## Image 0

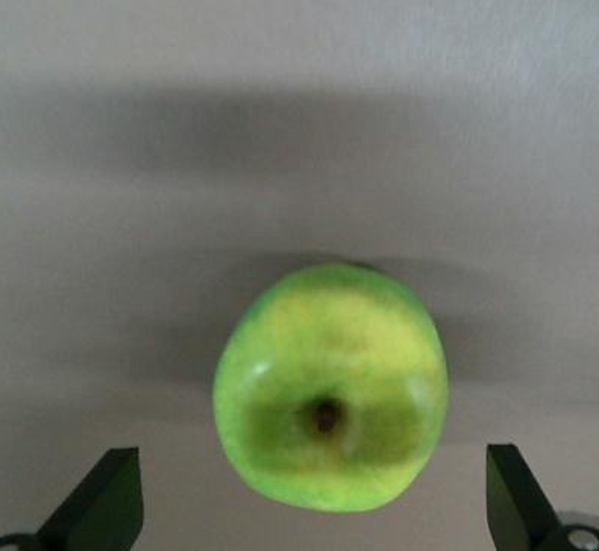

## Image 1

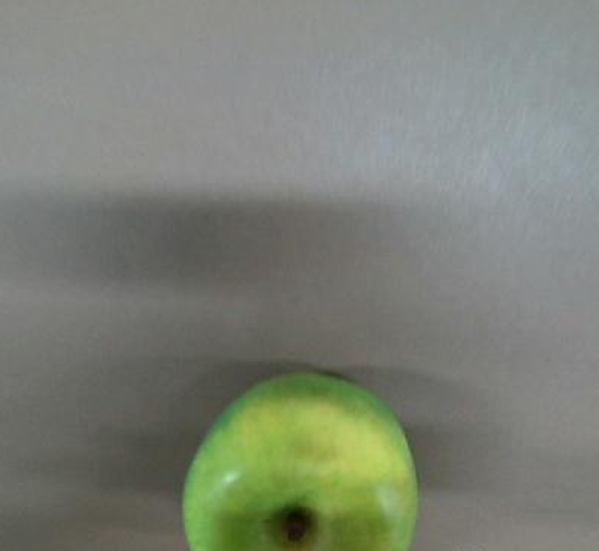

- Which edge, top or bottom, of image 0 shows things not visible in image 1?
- Bottom
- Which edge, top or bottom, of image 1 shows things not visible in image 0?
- Top
